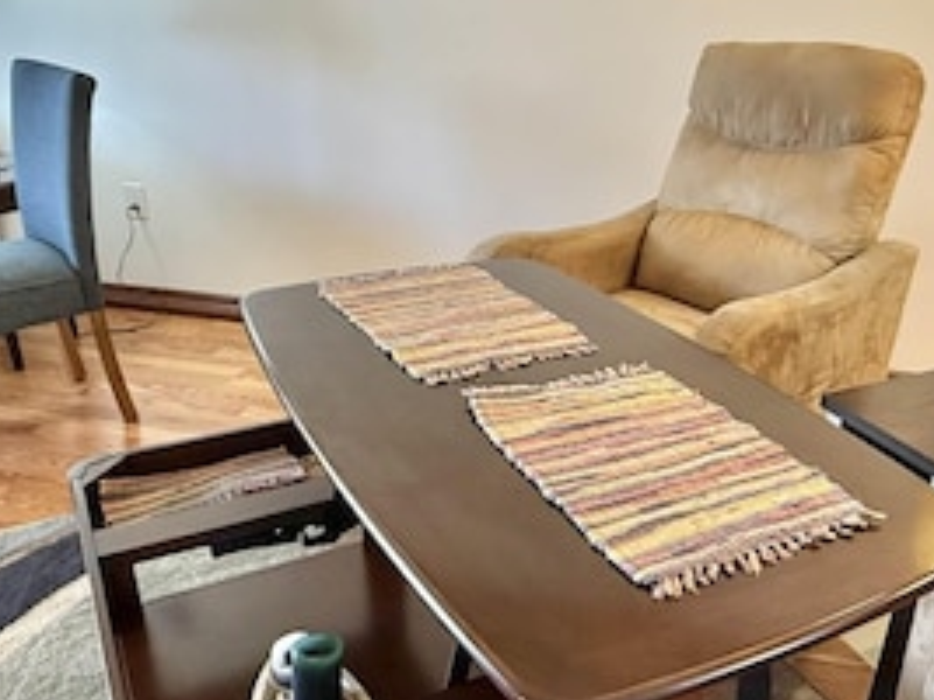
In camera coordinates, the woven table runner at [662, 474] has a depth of 4 ft.
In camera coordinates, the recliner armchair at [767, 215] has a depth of 7 ft.
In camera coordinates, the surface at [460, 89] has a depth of 9 ft.
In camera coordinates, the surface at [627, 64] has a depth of 8 ft.
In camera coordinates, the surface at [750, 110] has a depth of 7 ft.
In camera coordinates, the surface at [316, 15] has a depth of 9 ft.
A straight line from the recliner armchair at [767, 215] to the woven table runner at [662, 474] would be 3 ft long.
